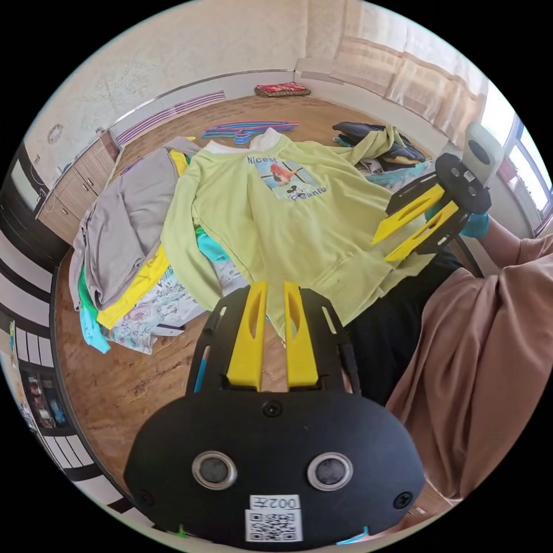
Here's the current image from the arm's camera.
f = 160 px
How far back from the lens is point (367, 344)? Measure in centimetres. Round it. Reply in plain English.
Point (367, 344) has a depth from the camera of 18 centimetres.
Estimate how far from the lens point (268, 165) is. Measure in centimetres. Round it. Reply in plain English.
Looking through the camera, point (268, 165) is about 35 centimetres away.
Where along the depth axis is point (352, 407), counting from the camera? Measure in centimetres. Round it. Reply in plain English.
The distance between the lens and point (352, 407) is 4 centimetres.
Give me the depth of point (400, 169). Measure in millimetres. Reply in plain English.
The distance from the camera to point (400, 169) is 481 millimetres.
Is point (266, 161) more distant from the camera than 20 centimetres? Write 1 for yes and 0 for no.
1
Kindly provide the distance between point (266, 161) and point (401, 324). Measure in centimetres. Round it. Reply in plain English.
The Euclidean distance from point (266, 161) to point (401, 324) measures 46 centimetres.
